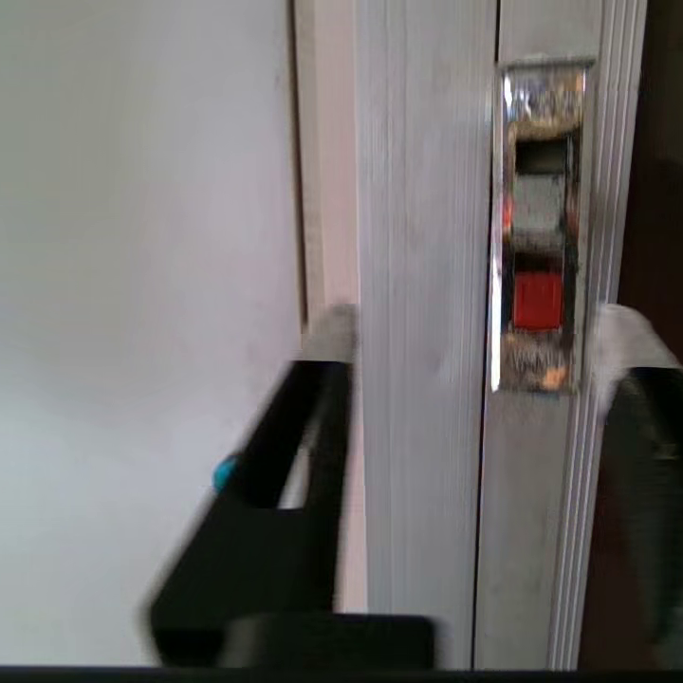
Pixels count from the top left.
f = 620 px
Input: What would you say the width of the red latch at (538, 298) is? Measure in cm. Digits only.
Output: 1.1
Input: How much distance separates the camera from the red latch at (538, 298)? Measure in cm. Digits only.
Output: 13.6
